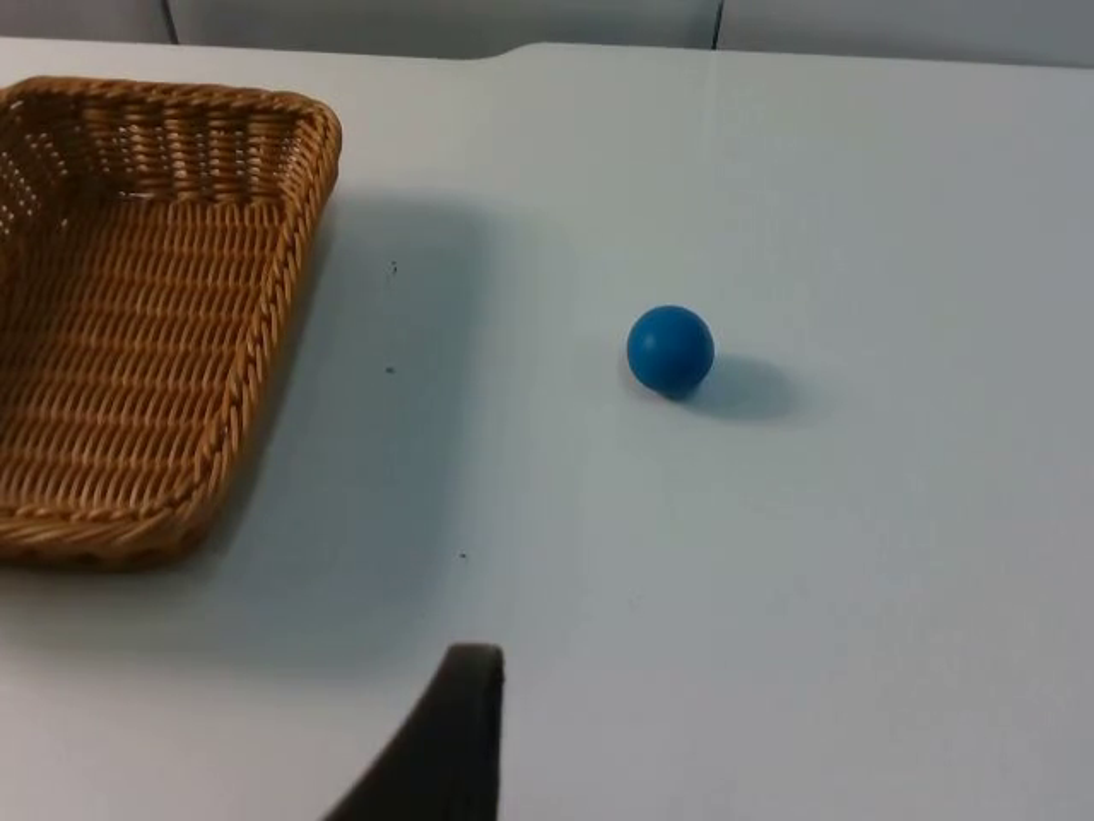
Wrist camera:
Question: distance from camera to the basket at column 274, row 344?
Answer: 44.8 cm

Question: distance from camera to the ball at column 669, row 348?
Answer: 48.2 cm

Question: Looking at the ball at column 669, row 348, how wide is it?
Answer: 4.2 cm

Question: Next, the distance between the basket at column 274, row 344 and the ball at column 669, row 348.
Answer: 17.7 cm

